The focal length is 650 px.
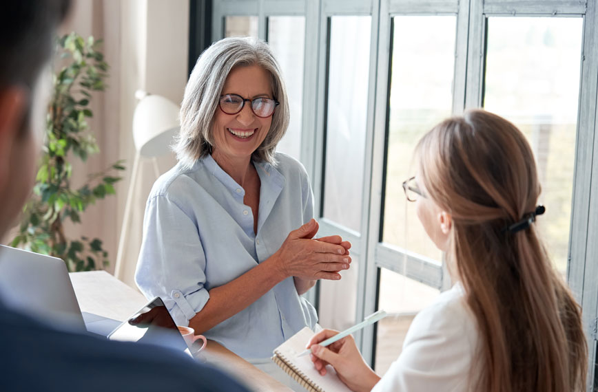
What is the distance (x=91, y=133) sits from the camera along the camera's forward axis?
410 cm

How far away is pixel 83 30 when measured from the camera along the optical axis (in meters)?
4.02

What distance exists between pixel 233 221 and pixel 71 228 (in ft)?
8.89

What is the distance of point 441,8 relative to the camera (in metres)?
2.30

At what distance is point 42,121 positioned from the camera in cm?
33

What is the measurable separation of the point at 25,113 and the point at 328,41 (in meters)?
2.73

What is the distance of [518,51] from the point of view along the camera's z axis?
205 cm

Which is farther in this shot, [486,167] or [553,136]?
[553,136]

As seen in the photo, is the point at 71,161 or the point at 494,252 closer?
the point at 494,252

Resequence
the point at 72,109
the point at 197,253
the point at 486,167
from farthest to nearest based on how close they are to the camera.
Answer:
1. the point at 72,109
2. the point at 197,253
3. the point at 486,167

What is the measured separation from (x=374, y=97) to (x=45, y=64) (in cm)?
238

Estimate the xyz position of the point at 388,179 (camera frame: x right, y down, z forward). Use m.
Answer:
(0.36, -0.07, 2.64)

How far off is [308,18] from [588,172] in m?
1.61

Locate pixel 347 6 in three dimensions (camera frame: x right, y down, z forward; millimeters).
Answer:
(208, -812, 2775)

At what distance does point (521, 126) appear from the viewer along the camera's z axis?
206 cm

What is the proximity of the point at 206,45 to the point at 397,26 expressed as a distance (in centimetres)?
159

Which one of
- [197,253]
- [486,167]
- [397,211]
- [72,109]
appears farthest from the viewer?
[72,109]

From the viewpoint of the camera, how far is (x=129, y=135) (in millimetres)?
4008

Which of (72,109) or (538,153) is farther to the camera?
(72,109)

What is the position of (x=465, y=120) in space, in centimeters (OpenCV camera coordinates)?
(28, -13, 109)

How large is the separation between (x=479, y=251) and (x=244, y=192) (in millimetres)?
920

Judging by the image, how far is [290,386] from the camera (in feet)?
5.54

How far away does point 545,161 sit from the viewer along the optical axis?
1.96 m
